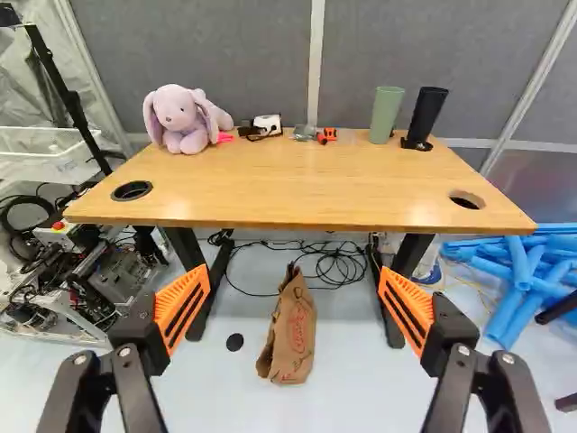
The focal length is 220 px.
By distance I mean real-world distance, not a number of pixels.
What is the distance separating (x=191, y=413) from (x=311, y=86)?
4.247 ft

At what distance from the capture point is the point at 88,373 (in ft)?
0.30

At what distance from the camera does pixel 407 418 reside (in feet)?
2.48

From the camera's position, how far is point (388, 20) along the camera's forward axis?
71.5 centimetres

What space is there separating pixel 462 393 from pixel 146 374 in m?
0.13

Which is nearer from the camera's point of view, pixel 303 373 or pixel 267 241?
pixel 303 373

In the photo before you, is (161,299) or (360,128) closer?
(161,299)

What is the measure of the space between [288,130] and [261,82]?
0.20 m

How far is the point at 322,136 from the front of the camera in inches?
30.25

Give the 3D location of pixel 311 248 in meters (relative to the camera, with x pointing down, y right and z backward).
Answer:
(0.147, 0.094, -1.354)

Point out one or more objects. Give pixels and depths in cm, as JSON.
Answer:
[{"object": "purple plush rabbit", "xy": [179, 122], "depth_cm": 63.2}, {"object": "crumpled brown paper bag", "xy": [295, 334], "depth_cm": 79.3}, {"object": "green cup", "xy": [385, 114], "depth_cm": 71.0}, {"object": "wooden table", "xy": [297, 195], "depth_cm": 53.1}, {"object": "black cup", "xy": [425, 118], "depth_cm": 73.7}]

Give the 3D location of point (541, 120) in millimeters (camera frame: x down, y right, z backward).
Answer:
(-467, 1091, -918)

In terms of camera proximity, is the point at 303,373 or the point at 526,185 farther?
the point at 526,185

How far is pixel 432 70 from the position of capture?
2.643 ft

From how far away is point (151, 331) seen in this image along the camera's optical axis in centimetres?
11.0

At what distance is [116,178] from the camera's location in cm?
58.3

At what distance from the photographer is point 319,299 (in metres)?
1.10

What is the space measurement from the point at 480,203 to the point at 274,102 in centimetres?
79.1
